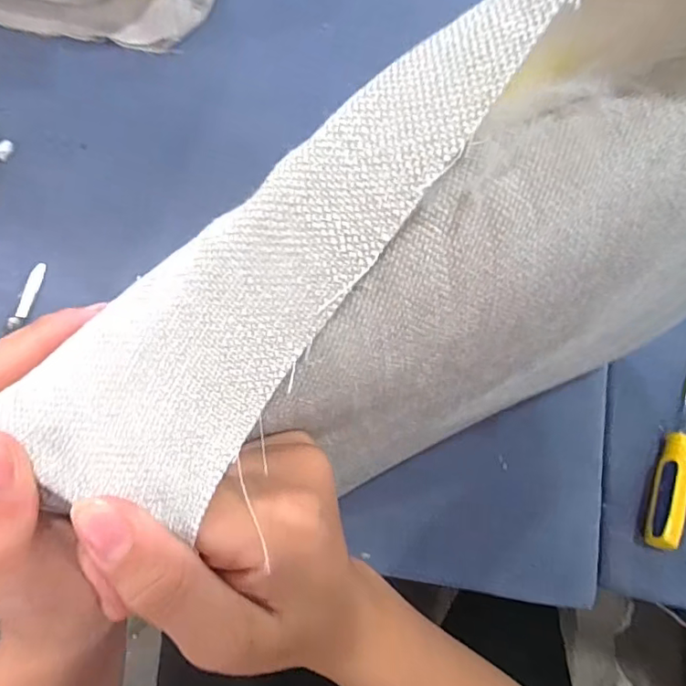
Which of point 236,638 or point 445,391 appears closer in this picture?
point 236,638

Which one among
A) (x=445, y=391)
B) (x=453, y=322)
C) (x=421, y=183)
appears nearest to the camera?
(x=421, y=183)

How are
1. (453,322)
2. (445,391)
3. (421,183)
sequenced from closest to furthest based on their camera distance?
(421,183) → (453,322) → (445,391)

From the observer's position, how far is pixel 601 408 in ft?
1.804

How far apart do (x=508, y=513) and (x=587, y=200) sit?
0.396 m

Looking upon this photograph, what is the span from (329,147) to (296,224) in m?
0.022

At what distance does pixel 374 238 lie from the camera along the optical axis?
15.2 cm

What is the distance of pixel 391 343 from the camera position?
0.609 feet

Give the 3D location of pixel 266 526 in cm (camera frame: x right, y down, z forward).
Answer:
(-2.4, 5.8, 16.1)

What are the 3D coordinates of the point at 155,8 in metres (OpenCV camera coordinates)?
(-0.245, -0.431, 0.753)

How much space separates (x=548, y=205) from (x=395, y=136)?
0.204 feet

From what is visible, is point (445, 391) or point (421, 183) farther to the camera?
point (445, 391)

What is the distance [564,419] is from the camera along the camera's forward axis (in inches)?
21.42

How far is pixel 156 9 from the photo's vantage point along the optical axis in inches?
29.62

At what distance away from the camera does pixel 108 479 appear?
0.509 ft

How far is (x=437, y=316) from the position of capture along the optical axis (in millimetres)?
186

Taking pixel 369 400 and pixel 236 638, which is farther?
pixel 369 400

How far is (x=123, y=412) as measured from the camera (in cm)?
15.6

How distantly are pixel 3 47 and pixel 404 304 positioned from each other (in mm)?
927

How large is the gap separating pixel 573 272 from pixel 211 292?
0.135m

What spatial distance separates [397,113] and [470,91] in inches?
0.76

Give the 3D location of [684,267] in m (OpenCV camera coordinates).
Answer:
(0.166, -0.036, 0.264)

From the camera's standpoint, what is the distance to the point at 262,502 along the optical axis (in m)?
0.162
